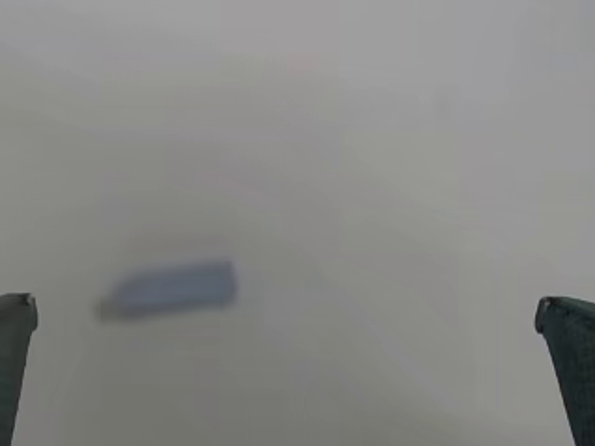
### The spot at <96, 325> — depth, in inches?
7.3

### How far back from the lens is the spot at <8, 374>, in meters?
0.087

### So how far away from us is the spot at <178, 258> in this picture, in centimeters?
20.6

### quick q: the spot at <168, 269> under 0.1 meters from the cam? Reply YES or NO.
NO

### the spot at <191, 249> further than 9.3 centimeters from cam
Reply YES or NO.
YES

